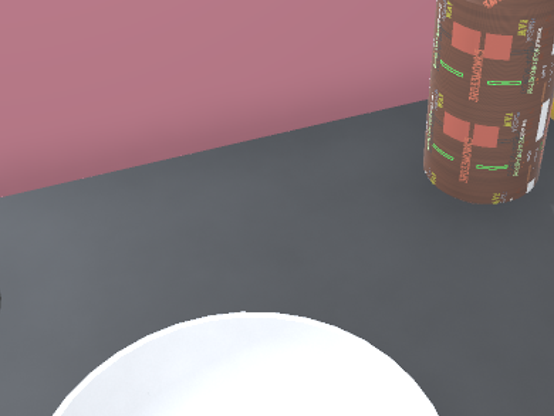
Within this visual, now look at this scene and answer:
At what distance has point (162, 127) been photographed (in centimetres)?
51.3

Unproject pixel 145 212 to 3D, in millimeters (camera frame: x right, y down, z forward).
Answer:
(-72, 2, 496)

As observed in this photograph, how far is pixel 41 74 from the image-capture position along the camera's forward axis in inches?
18.42

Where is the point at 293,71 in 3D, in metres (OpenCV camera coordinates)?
(0.009, -0.079, 0.516)

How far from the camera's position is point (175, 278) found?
45.8 centimetres

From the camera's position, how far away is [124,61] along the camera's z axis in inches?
18.82

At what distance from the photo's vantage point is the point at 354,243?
471mm

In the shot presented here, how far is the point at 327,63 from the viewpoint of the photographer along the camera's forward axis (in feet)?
1.71

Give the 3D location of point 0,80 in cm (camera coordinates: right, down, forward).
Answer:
(-14.1, -6.5, 46.3)

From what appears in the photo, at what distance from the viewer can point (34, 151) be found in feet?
1.63

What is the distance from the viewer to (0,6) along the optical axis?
0.44 metres

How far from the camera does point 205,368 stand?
0.40 meters
